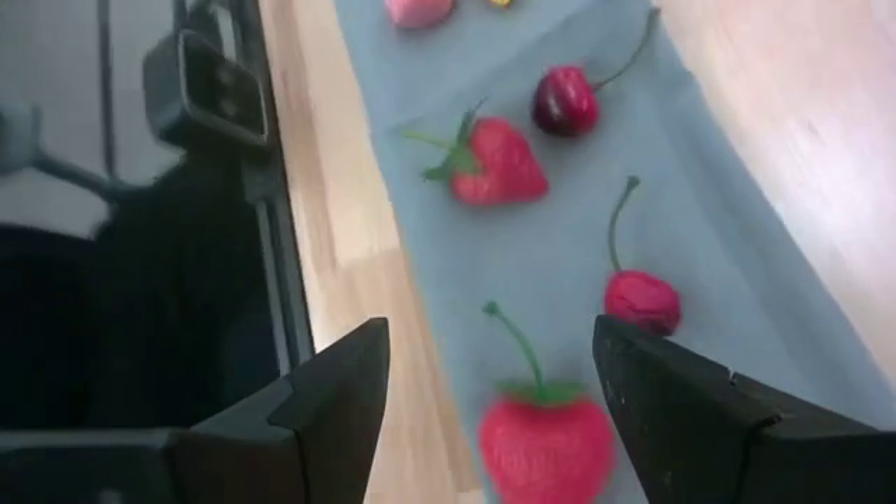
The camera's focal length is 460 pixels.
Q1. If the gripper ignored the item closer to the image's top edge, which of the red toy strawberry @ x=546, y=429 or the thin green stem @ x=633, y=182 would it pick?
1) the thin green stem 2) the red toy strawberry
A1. 2

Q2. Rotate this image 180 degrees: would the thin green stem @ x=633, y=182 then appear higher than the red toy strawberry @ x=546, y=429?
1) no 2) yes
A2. 1

